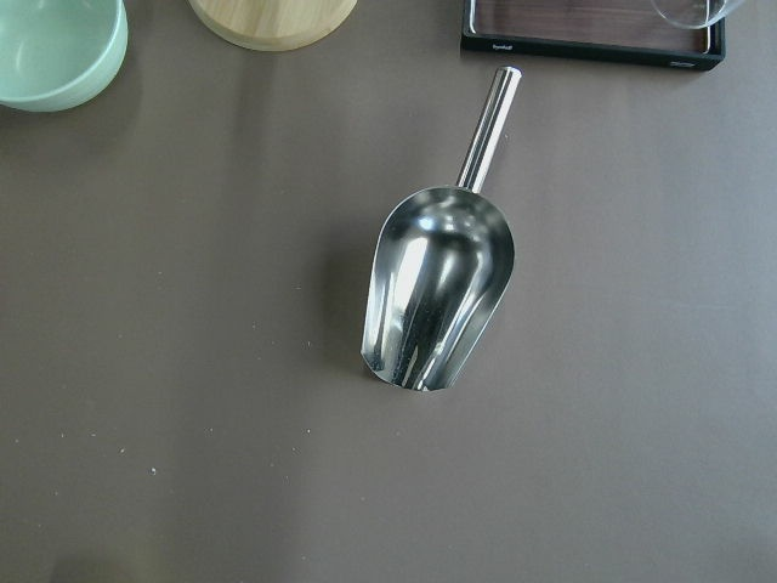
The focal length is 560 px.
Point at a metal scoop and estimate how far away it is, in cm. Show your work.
Location: (443, 254)
Edge pixels: (392, 212), (513, 240)
Apparent size = sqrt((513 - 392)**2 + (240 - 212)**2) = 124 px
Physical size ~ 8.7 cm
Depth = focal length * physical size / apparent size = 560 * 8.7 / 124 = 39.3 cm
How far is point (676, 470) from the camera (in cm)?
40.8
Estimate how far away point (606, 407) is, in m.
0.414
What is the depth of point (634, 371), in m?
0.419
